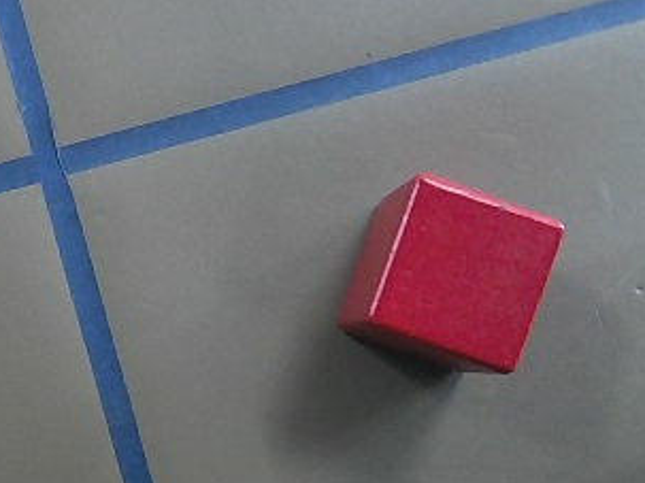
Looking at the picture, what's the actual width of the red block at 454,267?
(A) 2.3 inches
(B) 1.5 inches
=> A
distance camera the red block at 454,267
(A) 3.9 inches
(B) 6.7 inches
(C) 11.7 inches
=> C
